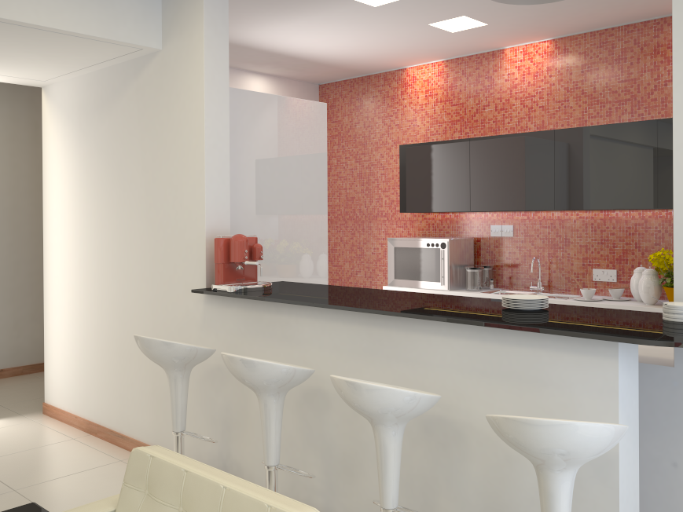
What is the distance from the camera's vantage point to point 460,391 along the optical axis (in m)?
3.04

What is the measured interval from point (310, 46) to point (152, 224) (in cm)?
247

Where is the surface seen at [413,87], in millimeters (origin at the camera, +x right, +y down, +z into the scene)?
(736, -1715, 7001)

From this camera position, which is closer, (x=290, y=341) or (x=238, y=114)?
(x=290, y=341)

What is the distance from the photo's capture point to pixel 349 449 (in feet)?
11.5

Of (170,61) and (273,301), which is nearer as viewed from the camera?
(273,301)

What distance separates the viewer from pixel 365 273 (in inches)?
298

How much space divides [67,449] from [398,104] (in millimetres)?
4430

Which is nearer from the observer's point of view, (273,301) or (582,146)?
(273,301)

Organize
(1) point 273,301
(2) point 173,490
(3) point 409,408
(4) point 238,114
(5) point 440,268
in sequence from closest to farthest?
(2) point 173,490
(3) point 409,408
(1) point 273,301
(4) point 238,114
(5) point 440,268

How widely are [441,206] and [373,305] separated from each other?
322 cm

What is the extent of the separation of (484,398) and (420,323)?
1.44ft

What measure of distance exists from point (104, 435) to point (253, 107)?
2.67 m

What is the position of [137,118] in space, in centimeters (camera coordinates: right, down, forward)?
(-141, -96, 479)

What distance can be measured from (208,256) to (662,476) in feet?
8.92

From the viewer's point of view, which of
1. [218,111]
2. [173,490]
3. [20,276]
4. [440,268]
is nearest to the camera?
[173,490]

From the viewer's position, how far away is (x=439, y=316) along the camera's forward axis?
2999 mm

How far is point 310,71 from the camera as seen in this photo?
7.24 metres

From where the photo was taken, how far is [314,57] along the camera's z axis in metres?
6.64

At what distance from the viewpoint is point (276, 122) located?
4899 mm

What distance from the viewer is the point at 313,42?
6.07 m

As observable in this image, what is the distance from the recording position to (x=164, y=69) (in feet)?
14.9

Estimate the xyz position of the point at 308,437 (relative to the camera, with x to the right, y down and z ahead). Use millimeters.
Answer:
(-174, 953, 3722)
